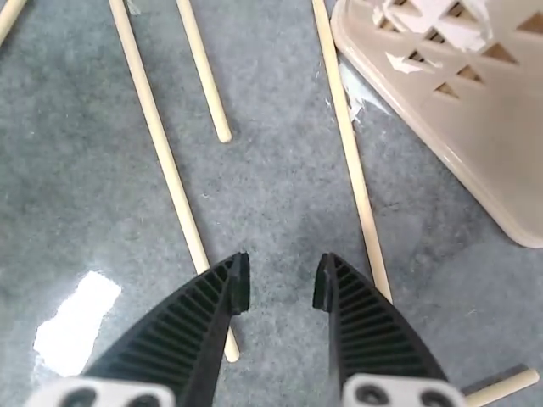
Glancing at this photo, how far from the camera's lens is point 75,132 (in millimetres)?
172

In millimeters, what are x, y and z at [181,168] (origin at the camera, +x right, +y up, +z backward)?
(-44, 16, -173)

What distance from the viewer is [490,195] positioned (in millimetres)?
170

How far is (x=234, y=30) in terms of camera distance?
17.6 cm

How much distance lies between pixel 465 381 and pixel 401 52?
0.475ft

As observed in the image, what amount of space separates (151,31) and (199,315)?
0.14m

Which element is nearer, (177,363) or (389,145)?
(177,363)

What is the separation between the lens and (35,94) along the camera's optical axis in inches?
6.76

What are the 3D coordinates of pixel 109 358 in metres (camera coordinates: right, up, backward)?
(-0.037, -0.033, -0.083)

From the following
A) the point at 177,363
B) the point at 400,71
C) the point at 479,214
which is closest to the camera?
the point at 177,363

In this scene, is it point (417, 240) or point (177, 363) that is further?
point (417, 240)

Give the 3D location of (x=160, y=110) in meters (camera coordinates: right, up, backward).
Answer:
(-0.054, 0.042, -0.173)

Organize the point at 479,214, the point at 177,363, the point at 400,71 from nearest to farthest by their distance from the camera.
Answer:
the point at 177,363 → the point at 400,71 → the point at 479,214

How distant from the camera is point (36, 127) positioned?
0.561 feet

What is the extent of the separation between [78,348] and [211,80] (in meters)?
0.13

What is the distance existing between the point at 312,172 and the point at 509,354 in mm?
121

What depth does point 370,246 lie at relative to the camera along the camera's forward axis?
0.17 metres

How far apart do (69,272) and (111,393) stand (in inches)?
4.62

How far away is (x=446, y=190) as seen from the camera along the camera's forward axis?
6.91 inches

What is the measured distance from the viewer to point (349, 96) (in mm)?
176

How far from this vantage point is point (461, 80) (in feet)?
0.42
